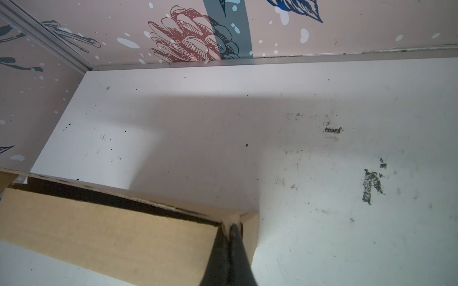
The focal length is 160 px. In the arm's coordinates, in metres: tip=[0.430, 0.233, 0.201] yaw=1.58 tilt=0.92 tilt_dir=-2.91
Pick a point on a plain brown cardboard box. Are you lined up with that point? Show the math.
Plain brown cardboard box: at (143, 248)
Going straight down, the gripper lands at: (258, 222)
Offset right in the picture: about -0.075 m
Offset up in the picture: about -0.013 m
Picture right, in the arm's axes = (cos(yaw), sin(yaw)) = (cos(1.58), sin(1.58)) = (-0.009, 1.000)
Picture up, in the arm's axes = (-sin(yaw), cos(yaw)) = (-1.000, -0.009)
Move = offset right * picture right + offset up * picture up = -0.075 * (-0.009, 1.000) + (-0.013) * (-1.000, -0.009) = (0.014, -0.075) m
Goal = tip + move = (0.430, 0.233) + (0.014, -0.075) = (0.444, 0.158) m
Length of the move = sqrt(0.014^2 + (-0.075)^2) = 0.076 m
Lined up (within 0.02 m)? 0.076 >= 0.02, so no
